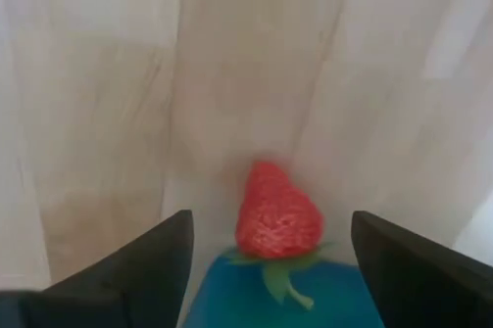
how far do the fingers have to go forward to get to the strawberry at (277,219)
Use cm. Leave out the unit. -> 0.7
